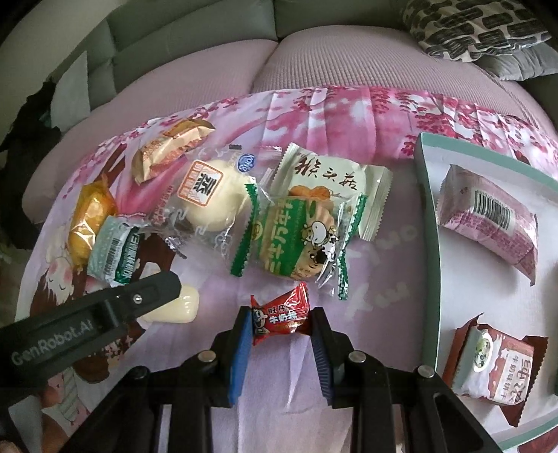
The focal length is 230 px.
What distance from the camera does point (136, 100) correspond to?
49.8cm

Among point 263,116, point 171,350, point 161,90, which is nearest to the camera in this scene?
point 171,350

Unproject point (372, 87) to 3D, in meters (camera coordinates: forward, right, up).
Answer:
(0.255, 0.124, 0.193)

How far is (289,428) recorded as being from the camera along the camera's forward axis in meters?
0.096

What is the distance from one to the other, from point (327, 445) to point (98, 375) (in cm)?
20.0

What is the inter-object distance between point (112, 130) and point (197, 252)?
516 millimetres

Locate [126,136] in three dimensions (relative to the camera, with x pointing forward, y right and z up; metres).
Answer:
(0.329, -0.272, 0.171)

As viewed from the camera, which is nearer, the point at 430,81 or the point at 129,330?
the point at 129,330

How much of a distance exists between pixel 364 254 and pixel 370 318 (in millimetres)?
42

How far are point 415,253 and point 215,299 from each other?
14.0 cm

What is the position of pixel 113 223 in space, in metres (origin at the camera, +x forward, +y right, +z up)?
(0.179, -0.156, 0.007)

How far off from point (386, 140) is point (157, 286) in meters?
0.220

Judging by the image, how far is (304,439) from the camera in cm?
9.1

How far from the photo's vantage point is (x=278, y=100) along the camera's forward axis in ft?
0.891

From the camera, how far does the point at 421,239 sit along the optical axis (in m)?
0.140

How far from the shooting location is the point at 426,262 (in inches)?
5.17

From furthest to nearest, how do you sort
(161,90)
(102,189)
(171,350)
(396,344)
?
(161,90), (102,189), (171,350), (396,344)

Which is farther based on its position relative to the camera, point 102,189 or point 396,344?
point 102,189

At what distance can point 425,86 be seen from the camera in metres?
0.255

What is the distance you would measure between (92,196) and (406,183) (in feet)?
0.996

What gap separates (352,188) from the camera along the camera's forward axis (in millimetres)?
156

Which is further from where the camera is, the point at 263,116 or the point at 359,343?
the point at 263,116

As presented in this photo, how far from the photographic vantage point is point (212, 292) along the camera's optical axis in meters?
0.152
